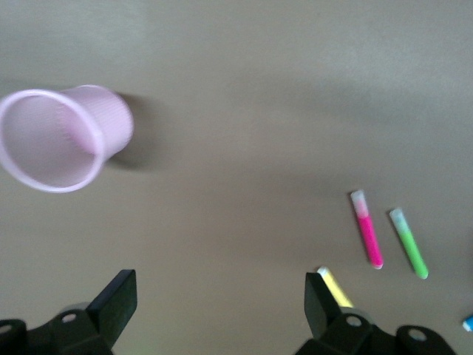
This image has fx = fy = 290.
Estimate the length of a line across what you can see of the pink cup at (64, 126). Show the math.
Real size ≈ 8.5 cm
Edge pixels: (62, 91), (70, 191)
Apparent size = √((70 − 62)² + (191 − 91)²) = 100 px
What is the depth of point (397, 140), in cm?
34.9
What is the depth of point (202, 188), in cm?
36.4
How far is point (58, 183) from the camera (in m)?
0.261
